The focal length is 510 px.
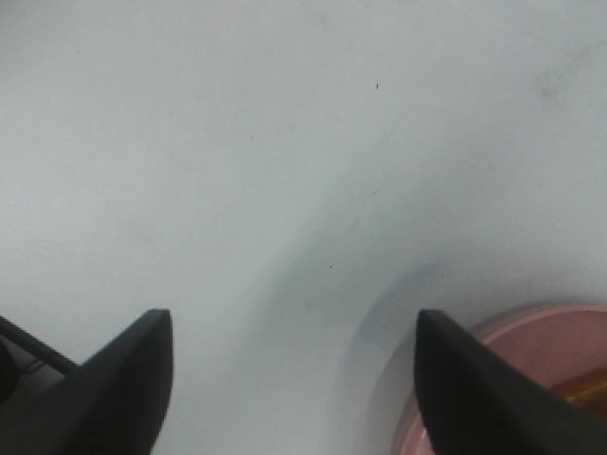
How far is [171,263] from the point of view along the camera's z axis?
0.28 metres

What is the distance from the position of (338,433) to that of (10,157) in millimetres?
230

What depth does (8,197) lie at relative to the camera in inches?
10.48

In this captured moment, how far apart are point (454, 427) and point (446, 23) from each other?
0.873 feet

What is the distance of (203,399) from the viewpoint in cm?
28.3

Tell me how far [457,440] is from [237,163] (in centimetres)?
21.2

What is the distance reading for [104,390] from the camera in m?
0.08

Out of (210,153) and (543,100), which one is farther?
(543,100)

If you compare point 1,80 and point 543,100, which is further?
point 543,100

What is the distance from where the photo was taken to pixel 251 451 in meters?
0.29

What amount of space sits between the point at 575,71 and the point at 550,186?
73 millimetres

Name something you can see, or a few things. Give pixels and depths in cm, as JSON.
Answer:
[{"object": "flat pink plate", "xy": [529, 345], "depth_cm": 30.2}, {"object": "burger", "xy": [598, 389], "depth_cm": 29.1}]

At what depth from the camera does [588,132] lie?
322 mm

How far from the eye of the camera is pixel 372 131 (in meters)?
0.30

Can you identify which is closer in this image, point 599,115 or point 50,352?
point 50,352

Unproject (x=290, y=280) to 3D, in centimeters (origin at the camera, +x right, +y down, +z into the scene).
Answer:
(-0.7, 3.0, 29.1)

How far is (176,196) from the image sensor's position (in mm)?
280

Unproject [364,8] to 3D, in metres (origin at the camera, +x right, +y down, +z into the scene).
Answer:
(0.036, -0.127, 0.297)
